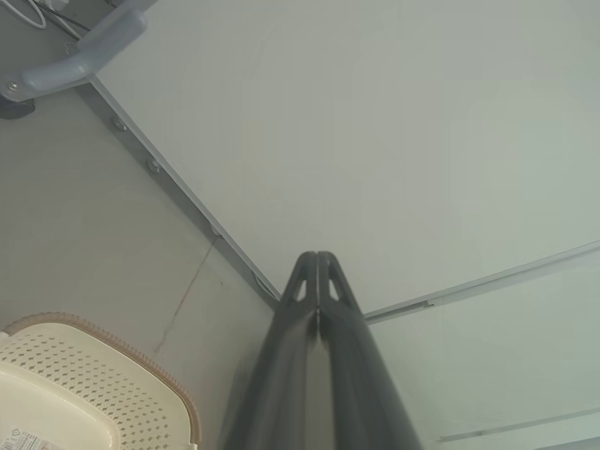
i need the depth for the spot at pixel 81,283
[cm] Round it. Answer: approximately 52 cm
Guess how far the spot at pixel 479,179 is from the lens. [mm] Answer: approximately 647 mm
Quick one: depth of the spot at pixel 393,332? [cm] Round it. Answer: approximately 102 cm
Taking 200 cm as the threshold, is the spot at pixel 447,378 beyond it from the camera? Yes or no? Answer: no
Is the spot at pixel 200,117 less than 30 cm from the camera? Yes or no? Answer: no
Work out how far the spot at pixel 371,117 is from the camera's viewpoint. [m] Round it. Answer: approximately 0.59 m
